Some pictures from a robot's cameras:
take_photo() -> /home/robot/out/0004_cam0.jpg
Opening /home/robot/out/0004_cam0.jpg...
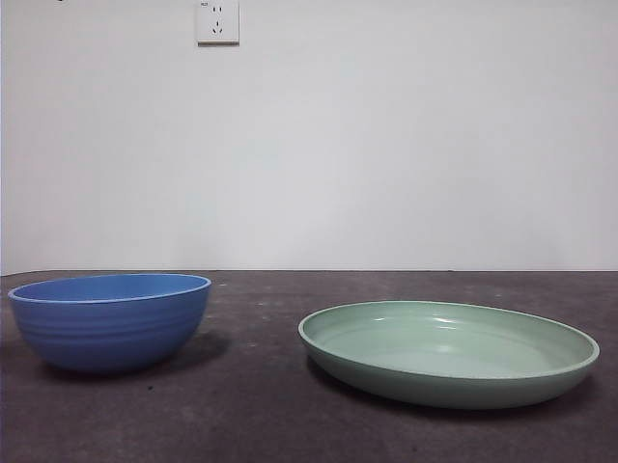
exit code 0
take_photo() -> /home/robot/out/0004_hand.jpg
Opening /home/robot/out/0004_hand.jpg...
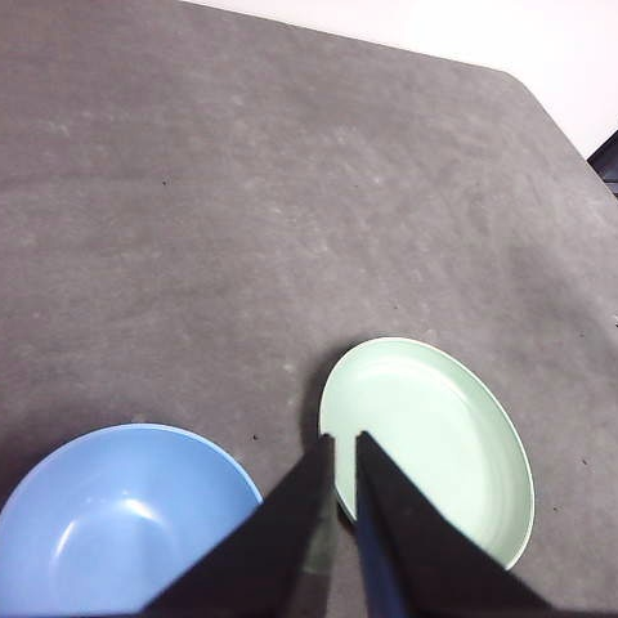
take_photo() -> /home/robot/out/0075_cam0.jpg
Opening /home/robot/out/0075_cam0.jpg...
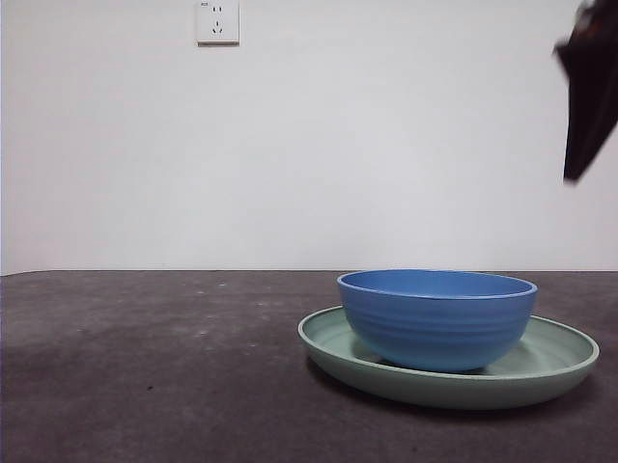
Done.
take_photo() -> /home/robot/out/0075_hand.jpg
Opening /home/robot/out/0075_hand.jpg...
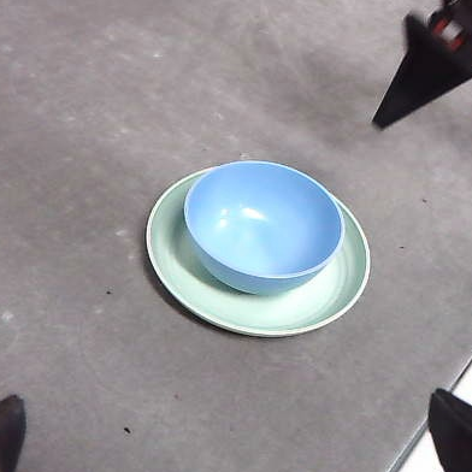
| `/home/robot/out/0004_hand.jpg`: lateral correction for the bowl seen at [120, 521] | left |
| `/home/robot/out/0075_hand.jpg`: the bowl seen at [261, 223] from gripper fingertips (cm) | 40.4 |
